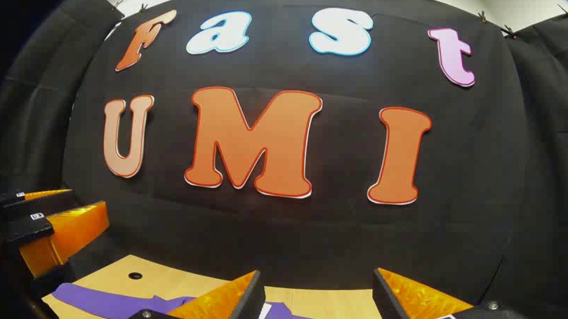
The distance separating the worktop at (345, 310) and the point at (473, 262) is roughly 0.541 m.
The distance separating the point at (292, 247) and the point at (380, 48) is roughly 0.699 m.
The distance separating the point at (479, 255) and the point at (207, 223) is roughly 0.983 m.
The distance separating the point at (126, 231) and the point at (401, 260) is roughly 1.011 m.
